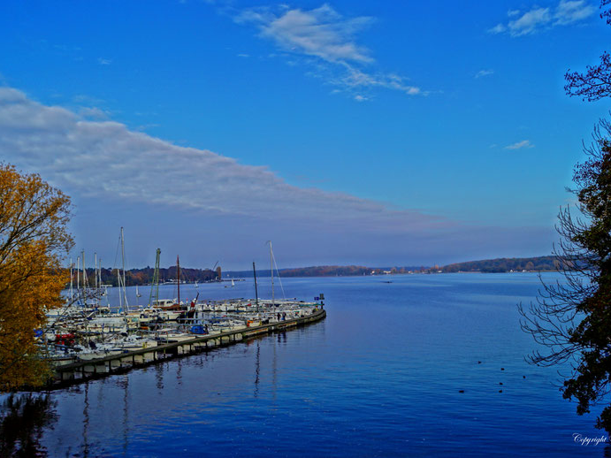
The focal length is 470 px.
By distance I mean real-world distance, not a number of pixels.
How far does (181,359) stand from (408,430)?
1417 inches

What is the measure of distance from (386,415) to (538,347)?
37275 mm

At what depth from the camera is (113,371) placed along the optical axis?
49.6 metres

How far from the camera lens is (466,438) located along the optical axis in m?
28.1

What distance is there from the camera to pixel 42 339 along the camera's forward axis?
157 feet

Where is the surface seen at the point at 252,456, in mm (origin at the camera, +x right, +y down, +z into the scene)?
(-2864, 12416, 26037)

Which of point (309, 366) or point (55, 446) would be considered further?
point (309, 366)

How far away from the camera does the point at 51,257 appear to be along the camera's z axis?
26.8 meters

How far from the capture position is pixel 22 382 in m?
25.7

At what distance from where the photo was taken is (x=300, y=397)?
39.2 meters

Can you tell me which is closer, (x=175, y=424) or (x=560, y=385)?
(x=175, y=424)

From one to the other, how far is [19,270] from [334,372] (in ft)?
105

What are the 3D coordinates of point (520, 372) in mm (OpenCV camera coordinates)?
(21180, 14146, 45782)

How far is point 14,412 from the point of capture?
34.9 meters

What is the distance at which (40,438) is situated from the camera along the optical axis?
2918 centimetres

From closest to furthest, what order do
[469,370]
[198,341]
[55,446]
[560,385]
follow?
[55,446] < [560,385] < [469,370] < [198,341]

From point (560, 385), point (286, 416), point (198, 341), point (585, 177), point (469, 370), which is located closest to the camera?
point (585, 177)

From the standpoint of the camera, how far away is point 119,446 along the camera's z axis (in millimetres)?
27808

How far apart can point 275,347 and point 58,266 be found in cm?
4273

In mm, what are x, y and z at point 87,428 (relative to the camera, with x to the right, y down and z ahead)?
(-13979, 12855, 31280)

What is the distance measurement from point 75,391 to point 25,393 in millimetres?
3693

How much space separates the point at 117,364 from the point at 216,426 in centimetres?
2473
